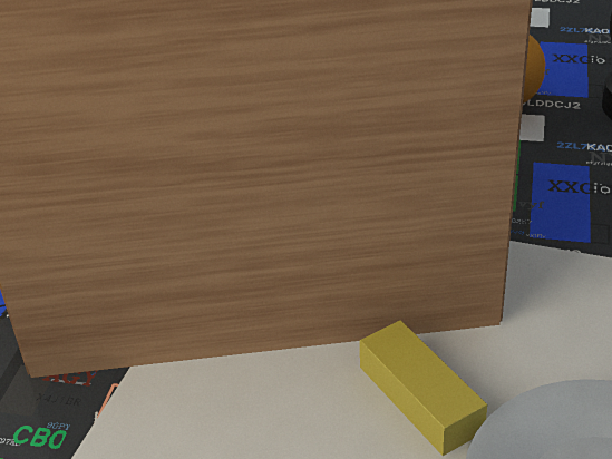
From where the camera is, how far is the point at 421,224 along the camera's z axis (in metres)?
0.711

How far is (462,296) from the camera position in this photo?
75.9cm

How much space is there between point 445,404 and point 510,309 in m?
0.140

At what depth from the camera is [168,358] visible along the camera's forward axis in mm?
767

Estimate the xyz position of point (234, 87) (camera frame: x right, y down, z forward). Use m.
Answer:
(-0.044, -0.088, 0.626)

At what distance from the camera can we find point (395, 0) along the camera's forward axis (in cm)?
60.0

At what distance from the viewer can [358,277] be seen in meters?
0.736

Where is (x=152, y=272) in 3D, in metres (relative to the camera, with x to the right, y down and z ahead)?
(-0.108, 0.030, 0.712)

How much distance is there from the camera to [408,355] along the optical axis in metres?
0.721

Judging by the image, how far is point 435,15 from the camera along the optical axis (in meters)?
0.609

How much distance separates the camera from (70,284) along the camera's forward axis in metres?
0.711

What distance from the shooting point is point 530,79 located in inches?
38.33

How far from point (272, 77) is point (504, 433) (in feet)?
0.933

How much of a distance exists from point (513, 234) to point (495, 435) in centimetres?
23.3

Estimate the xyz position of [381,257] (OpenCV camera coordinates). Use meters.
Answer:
(0.054, 0.020, 0.726)
